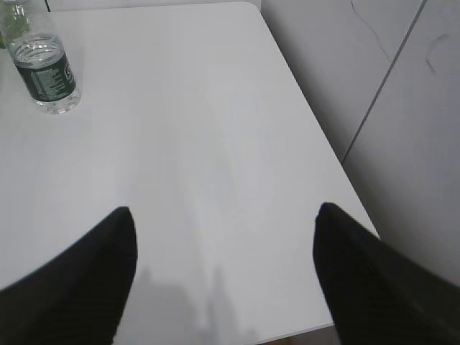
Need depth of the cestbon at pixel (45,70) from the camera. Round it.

41 cm.

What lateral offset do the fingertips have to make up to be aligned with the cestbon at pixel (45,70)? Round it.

Left by 20 cm.

